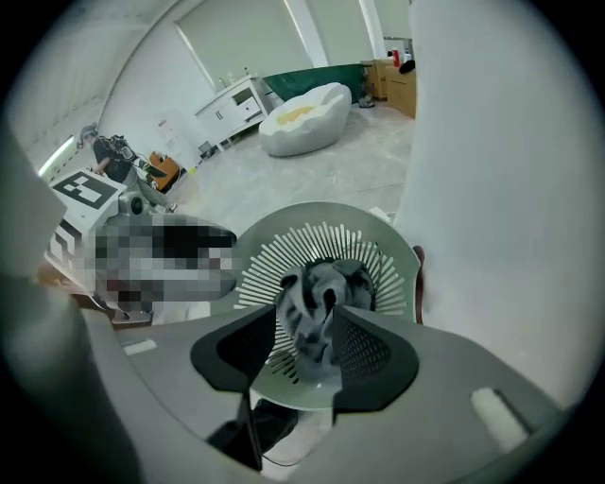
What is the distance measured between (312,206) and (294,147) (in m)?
0.872

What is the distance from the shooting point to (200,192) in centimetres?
134.4

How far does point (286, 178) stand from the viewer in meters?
0.878

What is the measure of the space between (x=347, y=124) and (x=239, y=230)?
4.218ft

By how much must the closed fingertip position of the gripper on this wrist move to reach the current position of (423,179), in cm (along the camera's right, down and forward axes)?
(17.4, -13.3, 5.0)

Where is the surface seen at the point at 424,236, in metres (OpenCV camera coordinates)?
(0.177, 0.000, 0.170)

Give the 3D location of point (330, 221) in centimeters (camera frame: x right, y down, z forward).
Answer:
(5.8, -3.2, 29.6)

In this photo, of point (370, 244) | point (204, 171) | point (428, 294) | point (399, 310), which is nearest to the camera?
point (428, 294)

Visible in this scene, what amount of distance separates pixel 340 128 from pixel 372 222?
3.180 ft

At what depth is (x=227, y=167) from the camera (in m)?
1.416

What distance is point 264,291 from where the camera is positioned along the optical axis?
32.7 cm

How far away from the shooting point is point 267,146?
1.064 m

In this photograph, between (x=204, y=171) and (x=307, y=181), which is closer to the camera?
(x=307, y=181)

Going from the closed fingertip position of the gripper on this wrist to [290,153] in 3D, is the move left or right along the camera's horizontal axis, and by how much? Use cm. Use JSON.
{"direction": "left", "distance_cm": 8.4}

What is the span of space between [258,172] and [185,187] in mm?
1638

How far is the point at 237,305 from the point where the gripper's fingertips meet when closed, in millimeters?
238

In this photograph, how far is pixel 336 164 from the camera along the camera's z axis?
0.795 meters

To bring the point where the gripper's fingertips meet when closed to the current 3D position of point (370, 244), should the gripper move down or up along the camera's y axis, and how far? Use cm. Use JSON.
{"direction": "up", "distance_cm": 3.9}

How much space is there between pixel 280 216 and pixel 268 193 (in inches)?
24.26

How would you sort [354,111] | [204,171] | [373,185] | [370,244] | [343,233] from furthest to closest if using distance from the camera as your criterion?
1. [204,171]
2. [354,111]
3. [373,185]
4. [343,233]
5. [370,244]

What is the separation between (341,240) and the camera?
31.8 centimetres

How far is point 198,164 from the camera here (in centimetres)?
225.6

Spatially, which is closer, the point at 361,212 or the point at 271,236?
the point at 361,212

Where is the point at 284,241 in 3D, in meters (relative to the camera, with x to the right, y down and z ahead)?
(-0.046, 0.011, 0.349)

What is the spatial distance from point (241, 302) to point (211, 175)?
5.992ft

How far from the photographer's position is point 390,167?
646 millimetres
